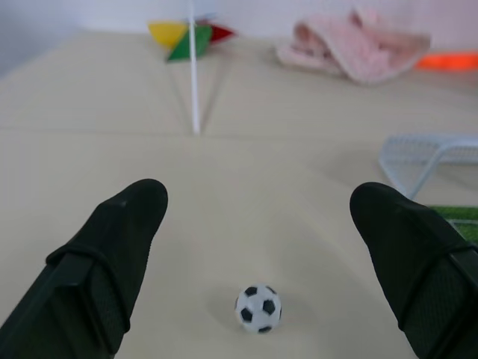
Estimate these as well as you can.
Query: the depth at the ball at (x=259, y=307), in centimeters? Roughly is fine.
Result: 15 centimeters
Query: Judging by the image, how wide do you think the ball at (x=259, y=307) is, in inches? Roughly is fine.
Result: 1 inch
